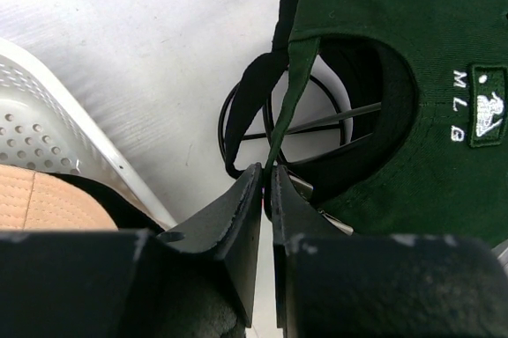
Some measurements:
Q1. Suppose the green hat seen at x=455, y=157 gets carried past the beige hat seen at x=38, y=201 to its far side. Would it go left or right across the image? Return JSON.
A1. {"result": "left"}

Q2. When the gripper slides sideways to push the green hat seen at x=455, y=157, which side of the gripper leads, left or right, from the camera's view? Return JSON.
A2. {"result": "right"}

